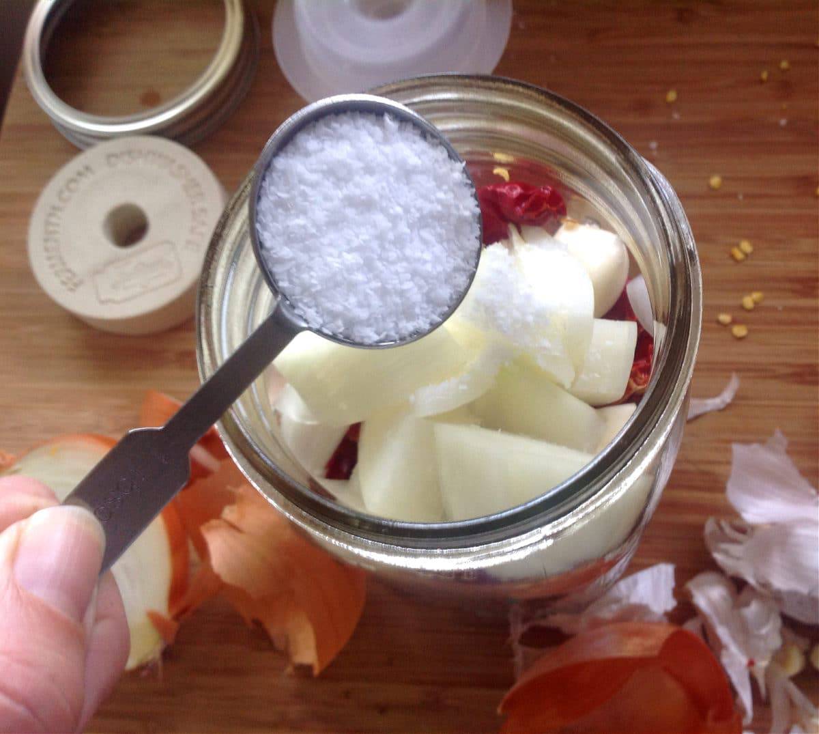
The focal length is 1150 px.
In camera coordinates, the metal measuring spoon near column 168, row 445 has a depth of 19.2 cm.
